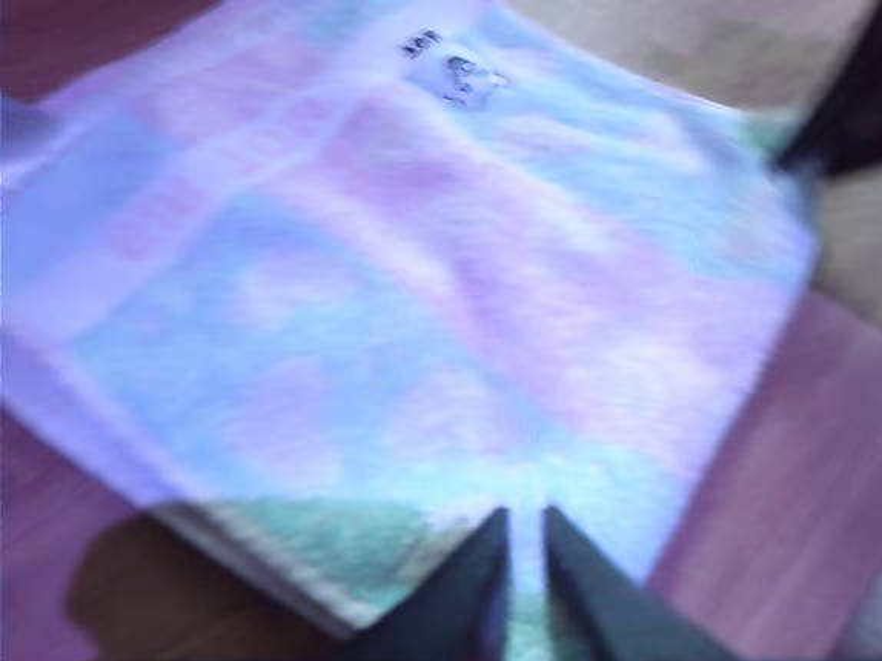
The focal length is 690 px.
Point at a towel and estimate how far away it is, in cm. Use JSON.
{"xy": [387, 269], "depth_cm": 22.5}
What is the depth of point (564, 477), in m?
0.195
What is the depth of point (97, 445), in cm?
18.2
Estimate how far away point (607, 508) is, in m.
0.195
